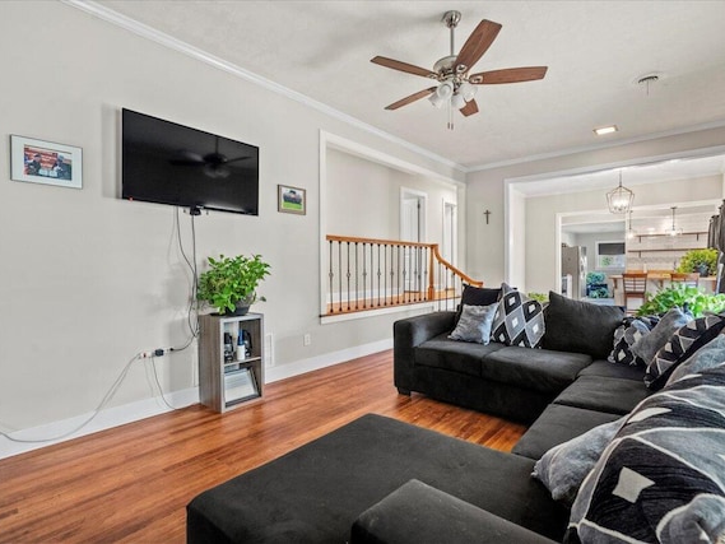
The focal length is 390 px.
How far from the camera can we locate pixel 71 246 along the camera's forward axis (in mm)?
2590

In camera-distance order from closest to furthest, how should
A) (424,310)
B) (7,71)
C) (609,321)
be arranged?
(7,71)
(609,321)
(424,310)

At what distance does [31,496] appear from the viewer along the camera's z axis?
1.95 m

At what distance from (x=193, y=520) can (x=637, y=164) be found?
20.3ft

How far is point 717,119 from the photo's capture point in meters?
4.48

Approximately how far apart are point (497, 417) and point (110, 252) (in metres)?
3.01

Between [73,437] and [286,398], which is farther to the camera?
[286,398]

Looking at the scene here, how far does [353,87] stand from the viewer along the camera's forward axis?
3.78 m

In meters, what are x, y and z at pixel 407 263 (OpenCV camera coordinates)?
(0.84, -0.17, 7.33)

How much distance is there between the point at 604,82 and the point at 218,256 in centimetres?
386

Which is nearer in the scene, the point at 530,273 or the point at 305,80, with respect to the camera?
the point at 305,80

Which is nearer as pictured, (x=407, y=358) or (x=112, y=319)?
(x=112, y=319)

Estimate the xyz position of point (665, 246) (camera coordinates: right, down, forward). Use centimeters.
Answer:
(666, -56, 849)

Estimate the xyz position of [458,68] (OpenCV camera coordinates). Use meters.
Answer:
(0.67, -1.42, 2.73)

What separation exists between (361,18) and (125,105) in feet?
5.88

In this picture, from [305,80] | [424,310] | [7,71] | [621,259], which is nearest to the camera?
[7,71]

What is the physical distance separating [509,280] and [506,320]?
3.20m

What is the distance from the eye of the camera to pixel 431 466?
1305mm

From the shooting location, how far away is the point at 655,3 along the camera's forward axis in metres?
2.55

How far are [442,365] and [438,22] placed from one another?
8.32 ft

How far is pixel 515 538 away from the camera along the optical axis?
0.73 metres

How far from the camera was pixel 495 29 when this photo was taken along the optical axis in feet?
7.24

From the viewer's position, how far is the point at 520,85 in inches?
145
